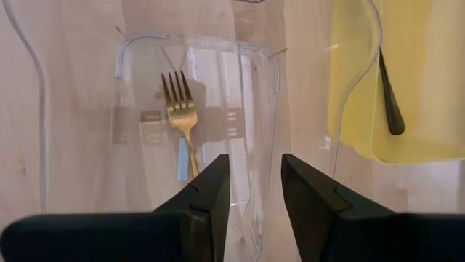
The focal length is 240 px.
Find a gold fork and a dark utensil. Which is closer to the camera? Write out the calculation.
Gold fork: pixel (182, 110), depth ≈ 20.3 cm
Dark utensil: pixel (396, 124), depth ≈ 25.0 cm
Comparison: 20.3 < 25.0
Closer: gold fork
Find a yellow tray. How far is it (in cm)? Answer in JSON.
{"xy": [423, 36], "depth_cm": 24.7}
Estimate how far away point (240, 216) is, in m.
0.234
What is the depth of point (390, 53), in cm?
24.2
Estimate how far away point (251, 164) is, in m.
0.229
